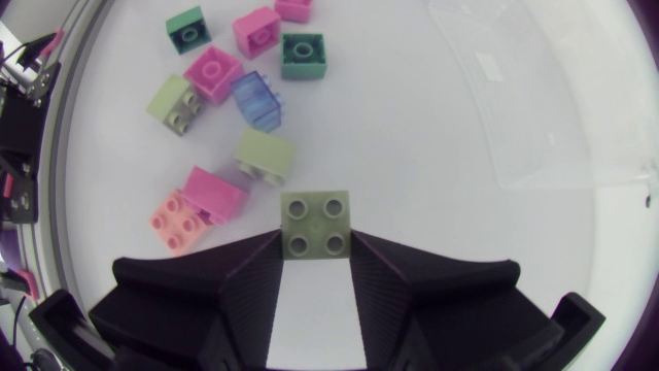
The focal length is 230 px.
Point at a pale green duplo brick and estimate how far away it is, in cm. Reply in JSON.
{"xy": [317, 226], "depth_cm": 10.0}
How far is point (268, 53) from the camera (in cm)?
16.8
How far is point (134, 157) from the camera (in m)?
0.14
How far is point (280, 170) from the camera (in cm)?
12.4
